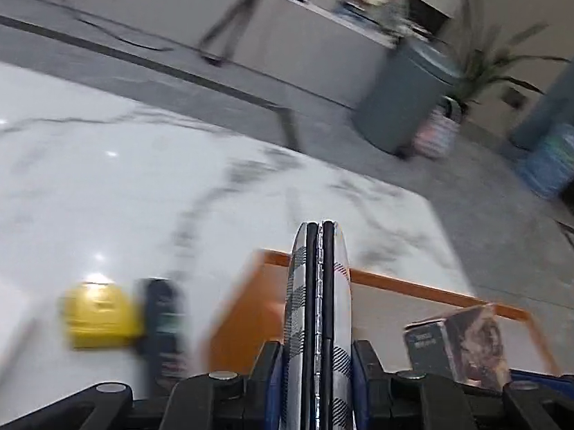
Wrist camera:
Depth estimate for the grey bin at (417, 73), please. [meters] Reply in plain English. In this image, the depth of the grey bin at (417, 73) is roughly 1.723 meters.
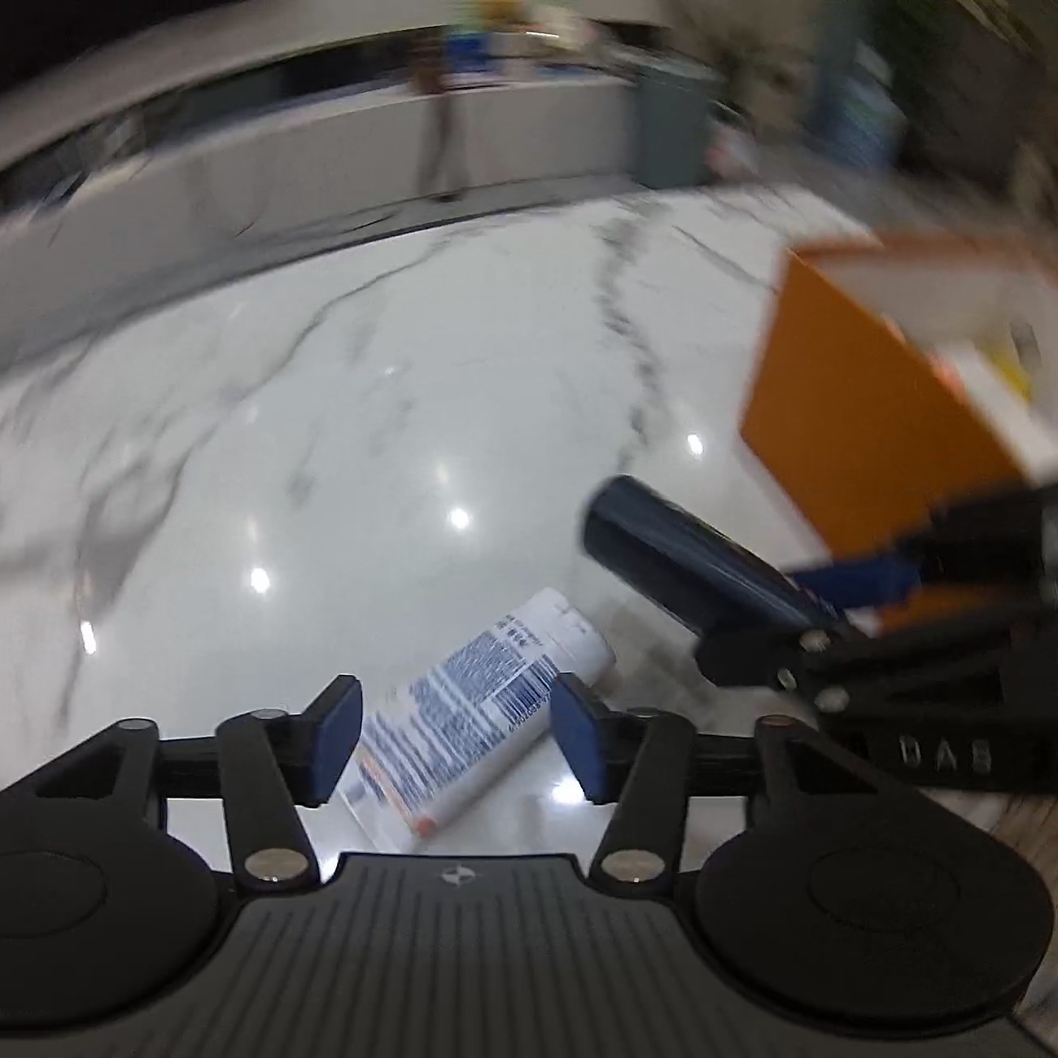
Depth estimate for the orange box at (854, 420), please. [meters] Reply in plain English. In this image, the depth of the orange box at (854, 420) is roughly 0.216 meters.
